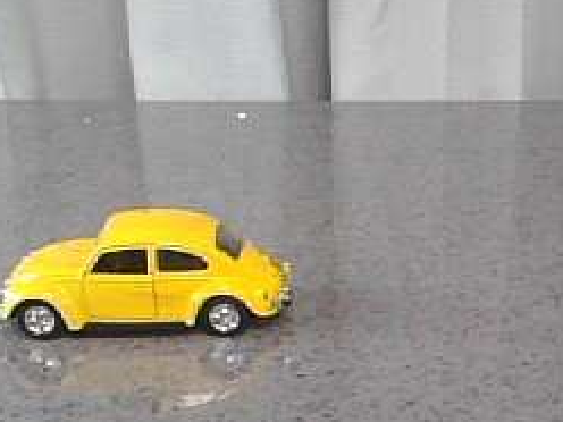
<question>Next: overall length of the yellow beetle. Tell me briefly.</question>
<answer>I'd say 10.4 centimeters.</answer>
<question>The yellow beetle: how wide? Tell me briefly.</question>
<answer>4.6 centimeters or so.</answer>
